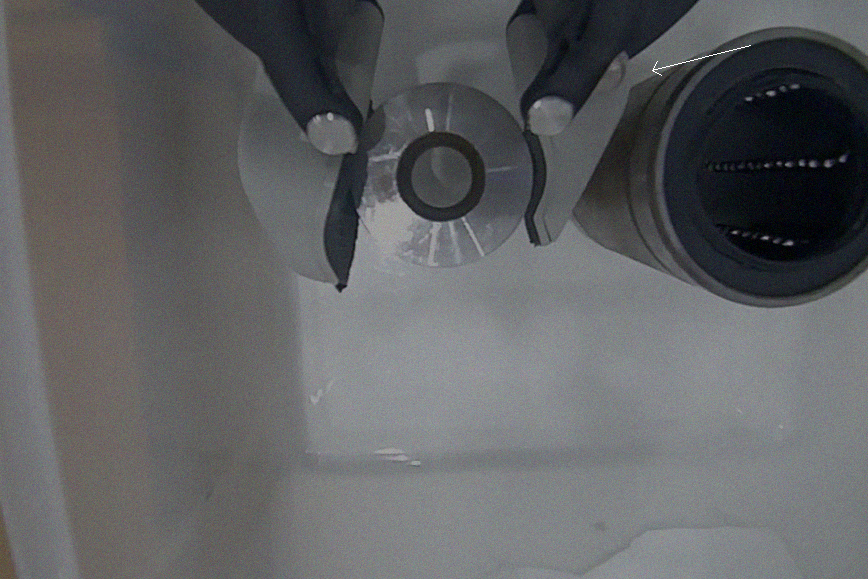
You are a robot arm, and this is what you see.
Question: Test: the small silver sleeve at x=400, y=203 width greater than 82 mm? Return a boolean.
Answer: false

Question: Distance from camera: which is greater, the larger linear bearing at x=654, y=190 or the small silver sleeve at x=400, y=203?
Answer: the small silver sleeve

